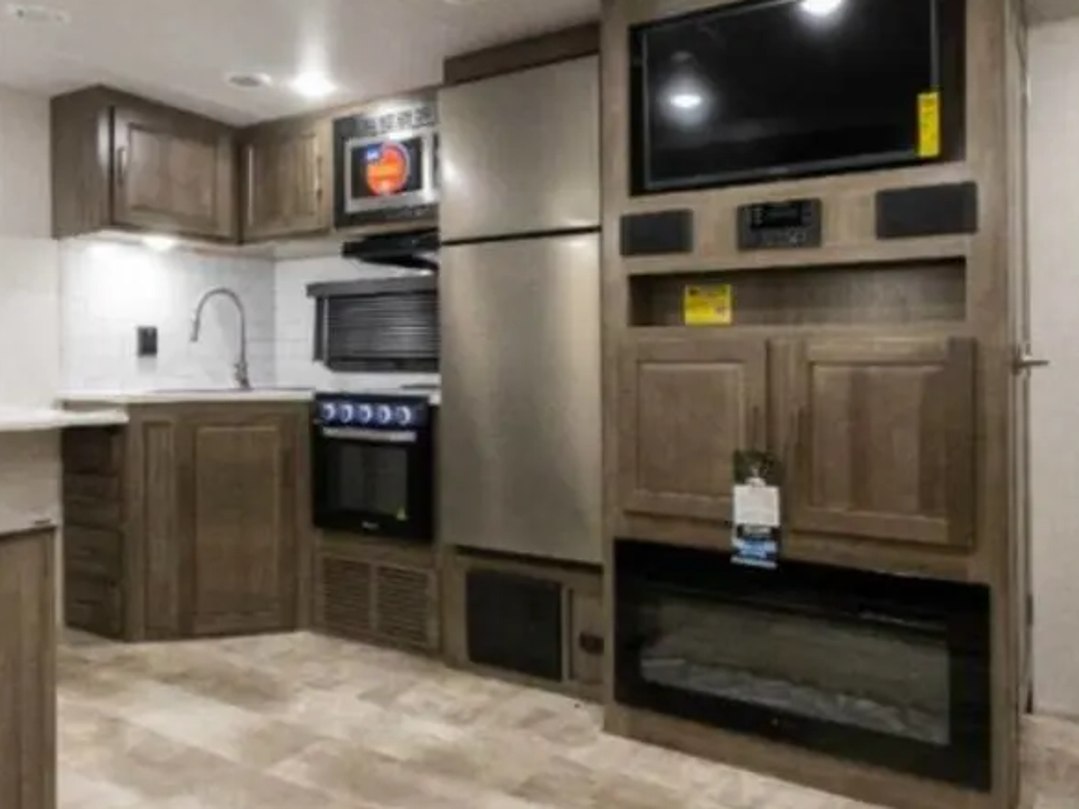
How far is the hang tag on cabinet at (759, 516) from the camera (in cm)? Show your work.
Edge pixels: (756, 451), (756, 566)
Actual size ≈ 30.3 cm
Size in pixels = 566 − 451 = 115 px
Focal length ≈ 840 px
Distance from the camera = focal length × actual size / size in pixels = 840 × 30.3 / 115 = 221.3 cm
